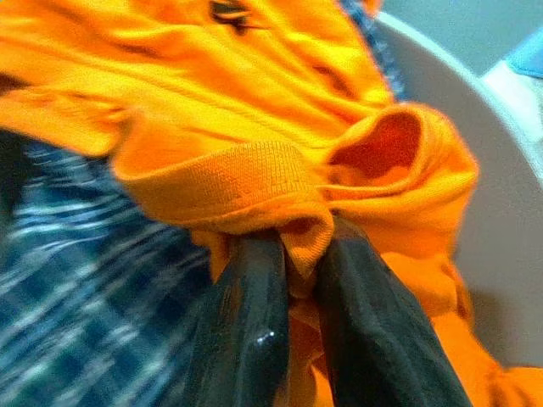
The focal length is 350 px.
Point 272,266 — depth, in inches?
The depth is 2.7 inches.

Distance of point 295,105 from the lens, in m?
It's about 0.175 metres away.

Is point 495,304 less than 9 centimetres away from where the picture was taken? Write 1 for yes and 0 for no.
0

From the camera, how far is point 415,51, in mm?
The depth is 232 millimetres.

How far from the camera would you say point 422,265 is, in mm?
Roughly 110 millimetres from the viewpoint.

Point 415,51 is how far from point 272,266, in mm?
Just about 222 millimetres.

